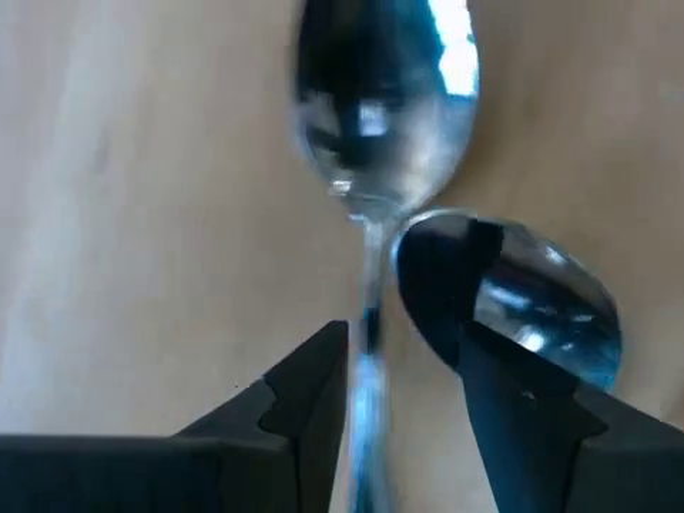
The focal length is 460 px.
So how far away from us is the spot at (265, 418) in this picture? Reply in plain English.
About 2.4 inches from the camera.
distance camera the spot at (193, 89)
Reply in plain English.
The spot at (193, 89) sits about 4.6 inches away.
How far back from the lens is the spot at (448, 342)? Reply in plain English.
Around 4.3 inches.
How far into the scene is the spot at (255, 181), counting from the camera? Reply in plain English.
Roughly 4.6 inches from the viewpoint.
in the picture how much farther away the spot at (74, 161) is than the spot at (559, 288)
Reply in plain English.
1.2 inches.
